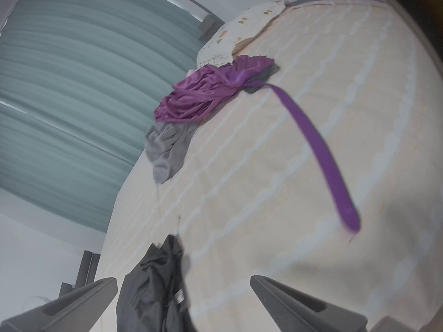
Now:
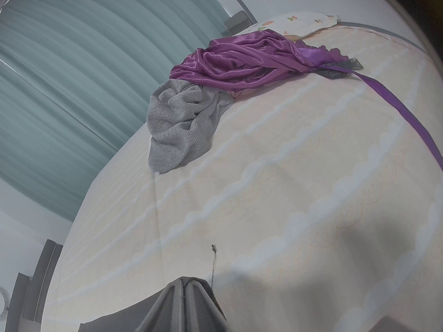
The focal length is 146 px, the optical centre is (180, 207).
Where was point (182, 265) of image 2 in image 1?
[168, 228]
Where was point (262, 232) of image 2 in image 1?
[193, 206]
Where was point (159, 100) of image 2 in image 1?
[149, 140]
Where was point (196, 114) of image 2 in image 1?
[172, 144]
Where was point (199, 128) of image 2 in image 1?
[174, 155]
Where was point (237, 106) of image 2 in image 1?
[198, 130]
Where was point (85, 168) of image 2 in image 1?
[108, 183]
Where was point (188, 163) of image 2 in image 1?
[173, 175]
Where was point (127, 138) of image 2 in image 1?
[139, 151]
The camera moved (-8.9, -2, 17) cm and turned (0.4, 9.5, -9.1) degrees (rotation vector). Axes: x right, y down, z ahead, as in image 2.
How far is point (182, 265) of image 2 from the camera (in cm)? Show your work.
Match in image 1: (168, 228)
Lens distortion: small
With the camera's turn undone = (168, 228) rotated by (-0.4, -9.5, 9.1) degrees = (140, 225)
Disparity in x = 140 - 182 = -42 px
Pixels from centre = 140 - 180 = -40 px
Depth = (focal length * move right - pixels from centre * move ahead) / disparity = (146 * (-8.9) - (-40) * 17) / (-42) = (-1299.4 - (-680)) / (-42) = -619.4 / (-42) = 14.7 cm
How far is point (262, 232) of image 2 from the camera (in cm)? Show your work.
Match in image 1: (193, 206)
Lens distortion: too large to triangulate
Depth: about 11.2 cm
